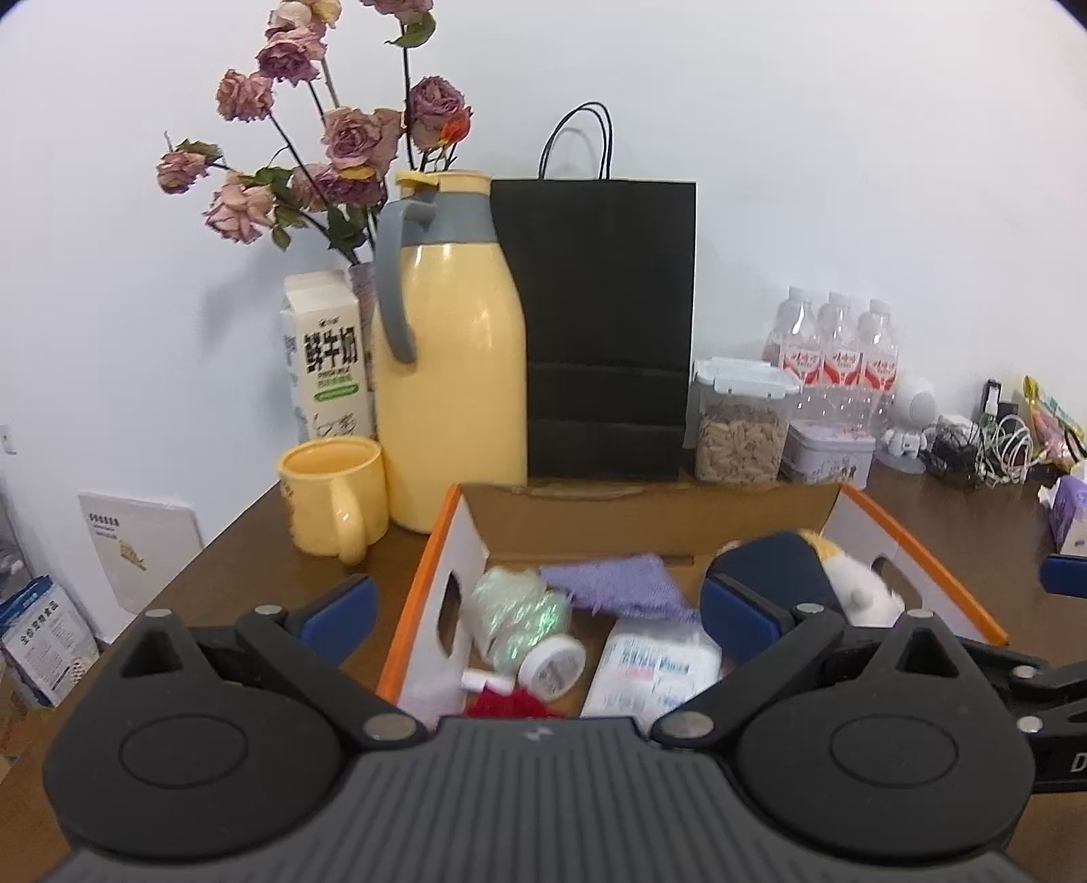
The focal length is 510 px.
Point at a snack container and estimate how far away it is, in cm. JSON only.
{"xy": [741, 428], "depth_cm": 51.5}
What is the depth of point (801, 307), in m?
0.561
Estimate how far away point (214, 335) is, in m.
0.660
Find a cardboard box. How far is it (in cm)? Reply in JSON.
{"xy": [434, 577], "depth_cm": 27.8}
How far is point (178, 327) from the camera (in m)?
0.659
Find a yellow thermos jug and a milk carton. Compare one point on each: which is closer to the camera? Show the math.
Yellow thermos jug: pixel (451, 353), depth ≈ 39.2 cm
Milk carton: pixel (325, 353), depth ≈ 47.8 cm
Comparison: 39.2 < 47.8
Answer: yellow thermos jug
